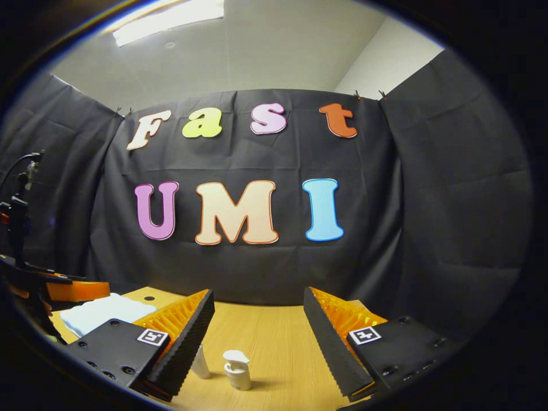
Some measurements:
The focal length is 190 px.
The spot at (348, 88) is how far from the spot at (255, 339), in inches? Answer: Roughly 98.3in.
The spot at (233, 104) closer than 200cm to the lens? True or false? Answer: True.
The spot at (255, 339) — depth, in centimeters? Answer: Roughly 45.6cm.
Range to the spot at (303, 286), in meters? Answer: Roughly 0.728m.
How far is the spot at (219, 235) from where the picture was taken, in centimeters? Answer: Roughly 75.9cm.
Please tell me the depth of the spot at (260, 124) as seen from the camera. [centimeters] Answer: Roughly 90.3cm.
